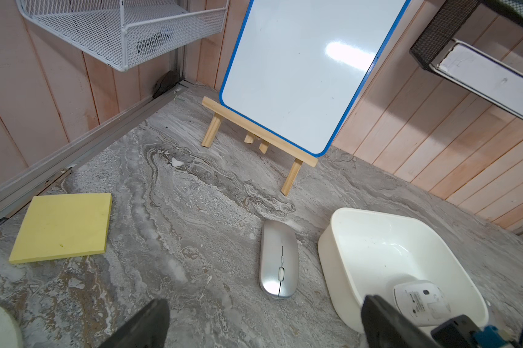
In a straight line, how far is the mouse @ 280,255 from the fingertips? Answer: 19.0 centimetres
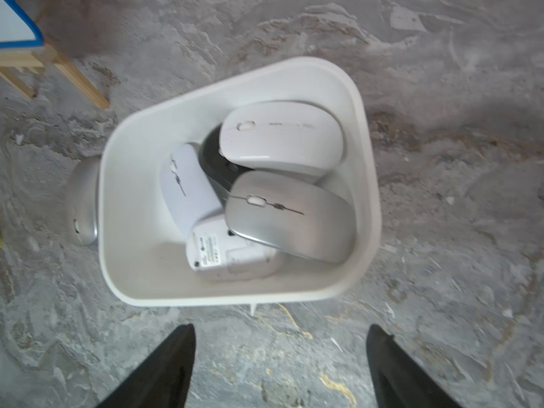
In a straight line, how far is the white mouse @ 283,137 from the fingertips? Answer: 14.3 centimetres
